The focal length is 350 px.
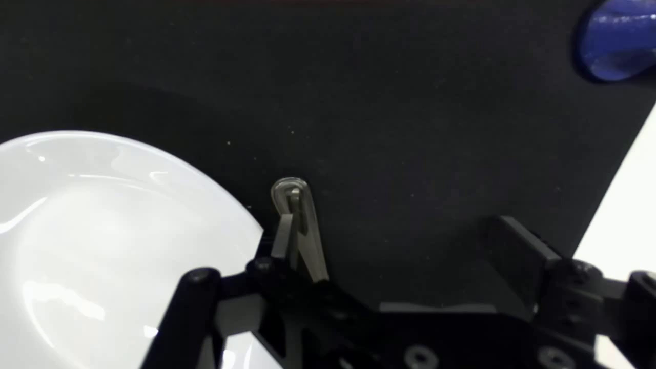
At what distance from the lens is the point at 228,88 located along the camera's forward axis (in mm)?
153

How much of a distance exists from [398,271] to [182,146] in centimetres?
11.9

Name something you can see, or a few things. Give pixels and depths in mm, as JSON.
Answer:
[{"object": "white plate", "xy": [113, 246], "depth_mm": 181}]

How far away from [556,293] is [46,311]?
24.2 cm

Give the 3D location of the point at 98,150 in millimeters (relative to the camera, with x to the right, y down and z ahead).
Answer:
(-102, -15, 160)

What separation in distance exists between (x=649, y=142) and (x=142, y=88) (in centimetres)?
21.4

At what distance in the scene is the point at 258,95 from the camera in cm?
15.3

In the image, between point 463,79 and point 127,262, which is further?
point 127,262

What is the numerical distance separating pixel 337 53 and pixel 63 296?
194 mm

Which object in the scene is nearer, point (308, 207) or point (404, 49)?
point (404, 49)

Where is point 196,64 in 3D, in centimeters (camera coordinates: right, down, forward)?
(-5.5, -5.2, 15.2)

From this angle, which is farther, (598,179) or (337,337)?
(598,179)

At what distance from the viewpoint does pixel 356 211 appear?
0.164 m

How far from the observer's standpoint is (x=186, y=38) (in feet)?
0.489

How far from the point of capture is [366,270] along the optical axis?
173mm

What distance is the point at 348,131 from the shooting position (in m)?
0.153

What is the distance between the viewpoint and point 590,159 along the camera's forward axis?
0.474 ft

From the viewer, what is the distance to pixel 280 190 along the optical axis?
0.532ft
